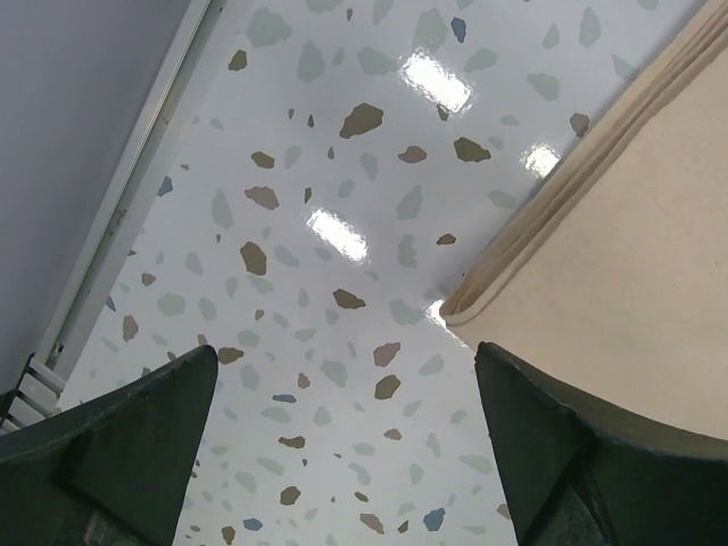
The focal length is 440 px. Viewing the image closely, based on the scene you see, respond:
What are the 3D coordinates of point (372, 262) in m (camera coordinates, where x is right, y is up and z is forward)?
(0.001, 0.008, 0.252)

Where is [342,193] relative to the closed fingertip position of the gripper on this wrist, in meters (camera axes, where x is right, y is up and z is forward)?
(-0.007, 0.070, 0.096)

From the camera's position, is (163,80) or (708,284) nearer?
(708,284)

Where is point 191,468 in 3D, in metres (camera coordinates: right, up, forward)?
(-0.051, -0.055, 0.125)

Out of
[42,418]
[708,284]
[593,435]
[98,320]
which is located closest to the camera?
[593,435]

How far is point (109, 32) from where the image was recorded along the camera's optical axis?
0.233 meters

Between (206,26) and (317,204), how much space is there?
0.376ft

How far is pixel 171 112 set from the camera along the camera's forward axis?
265mm

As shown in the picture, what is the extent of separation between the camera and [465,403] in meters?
0.266

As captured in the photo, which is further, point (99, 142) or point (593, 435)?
point (99, 142)

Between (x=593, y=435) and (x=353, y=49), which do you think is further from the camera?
(x=353, y=49)

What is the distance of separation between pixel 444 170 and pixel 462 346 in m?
0.100

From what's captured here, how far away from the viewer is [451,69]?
21.5 centimetres

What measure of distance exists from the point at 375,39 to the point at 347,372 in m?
0.187

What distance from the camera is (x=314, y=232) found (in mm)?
254

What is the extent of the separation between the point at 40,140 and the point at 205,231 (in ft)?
0.325

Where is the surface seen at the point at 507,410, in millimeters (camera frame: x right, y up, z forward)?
(36, -35, 117)

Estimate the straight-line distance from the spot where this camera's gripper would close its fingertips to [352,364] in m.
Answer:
0.129

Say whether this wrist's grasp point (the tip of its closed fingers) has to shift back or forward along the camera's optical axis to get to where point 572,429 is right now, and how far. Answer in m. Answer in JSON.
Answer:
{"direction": "back", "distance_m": 0.066}

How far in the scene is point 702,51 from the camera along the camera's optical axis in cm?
19.2

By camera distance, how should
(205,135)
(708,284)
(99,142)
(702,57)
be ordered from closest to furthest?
(702,57) → (708,284) → (205,135) → (99,142)

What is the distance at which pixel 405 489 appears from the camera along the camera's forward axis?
294mm

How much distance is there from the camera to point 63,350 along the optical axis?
1.105 feet

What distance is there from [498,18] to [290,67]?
4.14 inches

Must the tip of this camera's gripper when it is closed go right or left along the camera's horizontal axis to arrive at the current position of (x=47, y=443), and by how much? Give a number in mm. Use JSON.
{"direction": "left", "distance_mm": 46}

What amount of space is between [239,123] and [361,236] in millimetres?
92

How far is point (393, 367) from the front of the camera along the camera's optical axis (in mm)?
269
